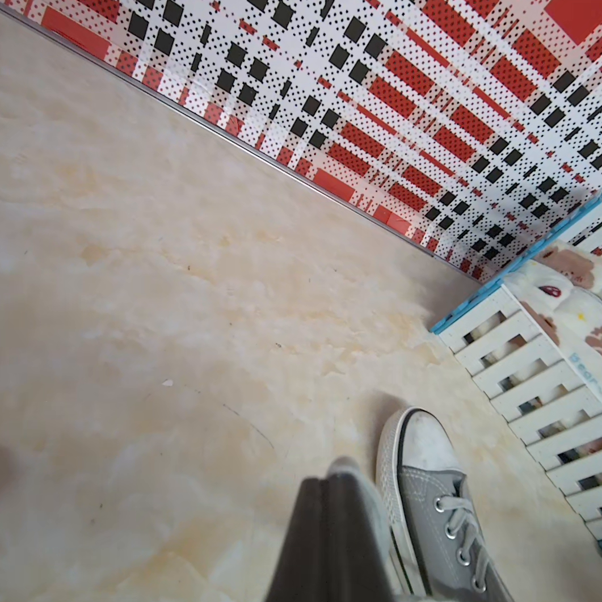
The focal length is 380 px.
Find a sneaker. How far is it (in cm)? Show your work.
Position in the image: (441, 561)
Edge pixels: (391, 549), (475, 514)
Span in pixels = √((475 − 391)² + (549 − 514)²) = 91 px
True span ≈ 6.7 cm
Distance = focal length × true span ÷ span in pixels = 380 × 6.7 ÷ 91 = 28.0 cm
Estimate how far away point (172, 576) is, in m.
0.205
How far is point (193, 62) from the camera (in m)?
0.481
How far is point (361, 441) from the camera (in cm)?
32.4
